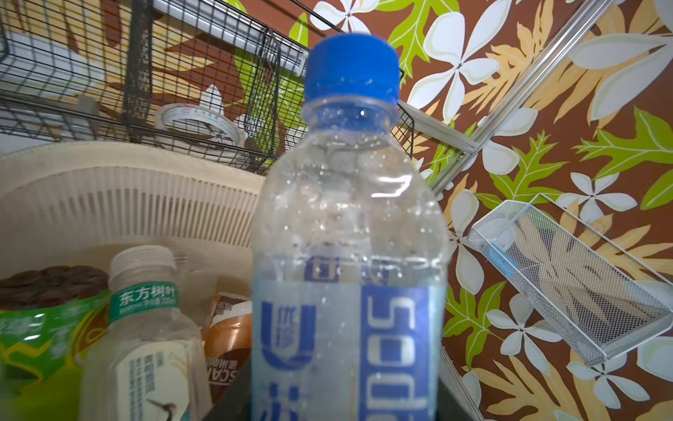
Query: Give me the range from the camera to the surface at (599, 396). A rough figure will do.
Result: 44 centimeters
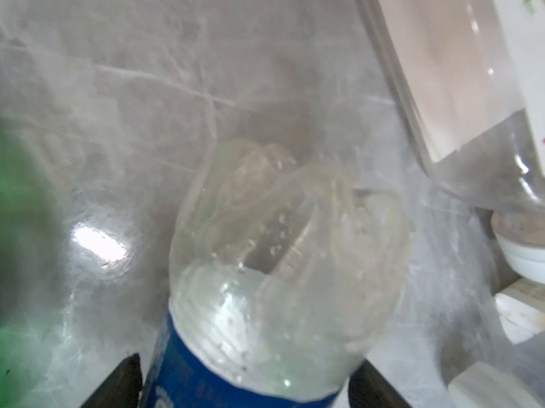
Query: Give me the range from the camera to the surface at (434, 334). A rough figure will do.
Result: 15 centimeters
